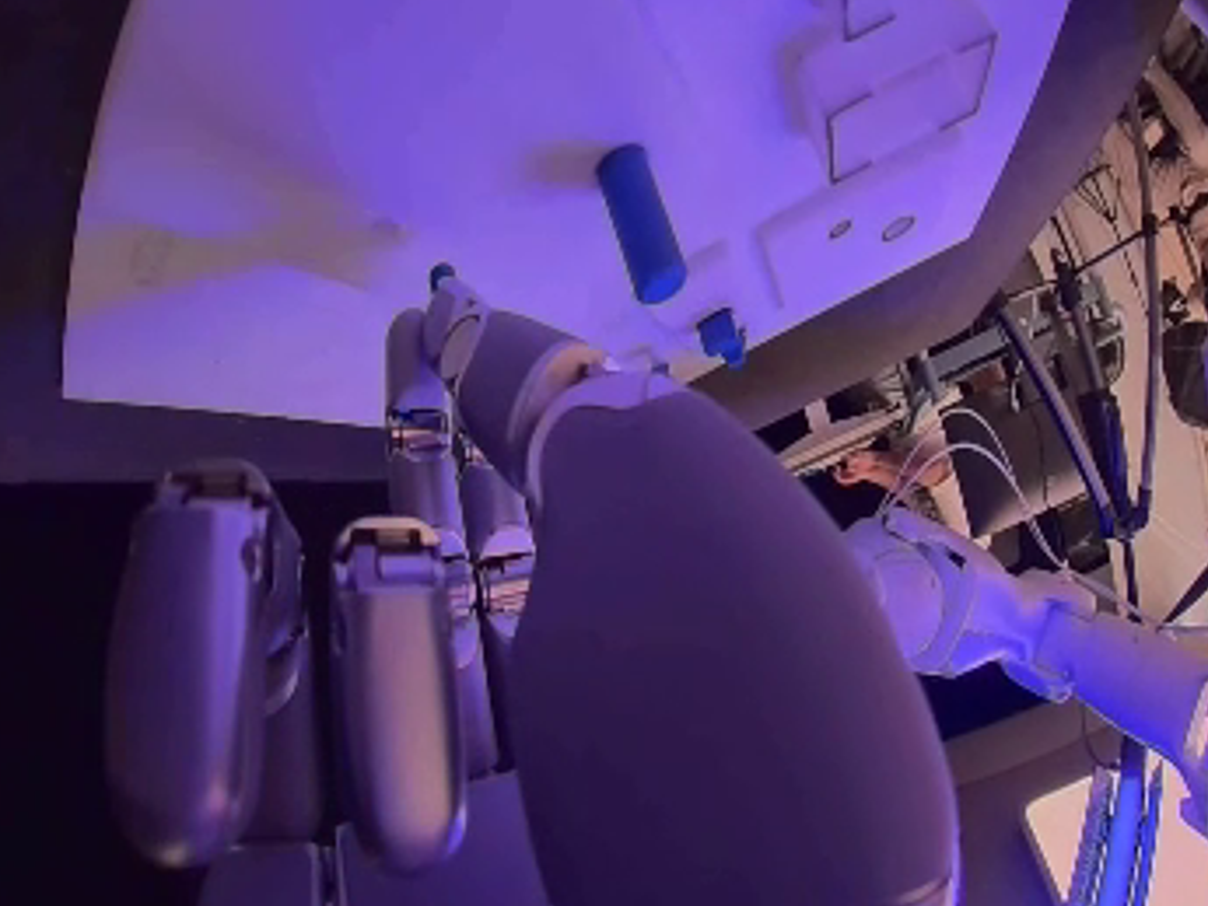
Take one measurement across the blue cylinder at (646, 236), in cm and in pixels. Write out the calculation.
Real size: about 4.2 cm
Edges: (618, 148), (666, 298)
Size in pixels = sqrt((666 - 618)^2 + (298 - 148)^2) = 157 px
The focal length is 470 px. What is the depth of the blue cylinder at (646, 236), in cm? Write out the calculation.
Depth = focal length * real size / size in pixels = 470 * 4.2 / 157 = 12.6 cm
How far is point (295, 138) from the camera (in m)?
0.09
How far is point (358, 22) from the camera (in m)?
0.08
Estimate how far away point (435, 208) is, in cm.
13.8
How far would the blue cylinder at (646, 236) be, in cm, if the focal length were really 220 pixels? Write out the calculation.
Depth = focal length * real size / size in pixels = 220 * 4.2 / 157 = 5.9 cm
